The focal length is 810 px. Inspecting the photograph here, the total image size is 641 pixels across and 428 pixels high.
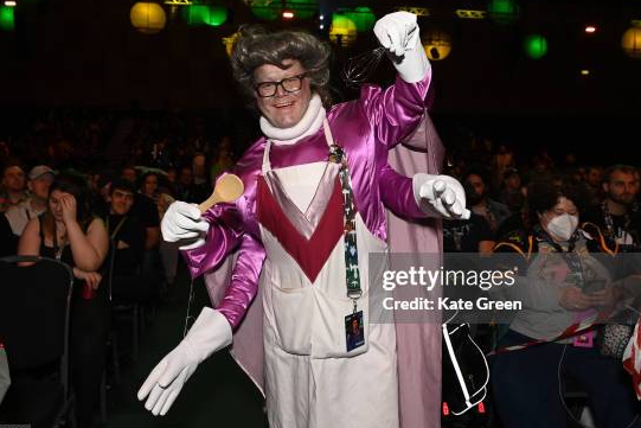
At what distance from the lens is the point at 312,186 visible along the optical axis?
2054 mm

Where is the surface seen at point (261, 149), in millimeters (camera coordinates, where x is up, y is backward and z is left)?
(173, -2191, 160)

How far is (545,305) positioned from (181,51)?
1154 centimetres

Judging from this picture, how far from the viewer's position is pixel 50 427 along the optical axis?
2.60m

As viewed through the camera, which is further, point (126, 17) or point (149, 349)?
point (126, 17)

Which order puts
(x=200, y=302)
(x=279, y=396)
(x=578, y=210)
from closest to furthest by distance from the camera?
(x=279, y=396) → (x=578, y=210) → (x=200, y=302)

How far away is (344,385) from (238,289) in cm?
39

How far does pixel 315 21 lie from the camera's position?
12548 millimetres

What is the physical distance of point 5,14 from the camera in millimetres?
10620

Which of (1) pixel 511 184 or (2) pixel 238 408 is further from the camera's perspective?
(1) pixel 511 184

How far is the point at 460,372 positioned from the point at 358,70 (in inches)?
43.7

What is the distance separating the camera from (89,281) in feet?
11.7

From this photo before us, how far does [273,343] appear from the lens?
215 centimetres

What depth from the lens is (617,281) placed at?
10.1 ft

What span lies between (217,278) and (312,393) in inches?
17.7

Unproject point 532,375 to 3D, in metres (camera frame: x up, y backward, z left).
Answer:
(-0.60, -3.04, -0.79)

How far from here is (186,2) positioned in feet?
36.7

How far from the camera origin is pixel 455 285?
303cm

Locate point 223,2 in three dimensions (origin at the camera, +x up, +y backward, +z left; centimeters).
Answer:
(299, -1144, 138)

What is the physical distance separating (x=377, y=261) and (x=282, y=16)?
914cm

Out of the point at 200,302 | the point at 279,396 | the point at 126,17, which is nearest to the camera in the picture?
the point at 279,396

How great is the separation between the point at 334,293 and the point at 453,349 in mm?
831

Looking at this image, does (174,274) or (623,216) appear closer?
(623,216)
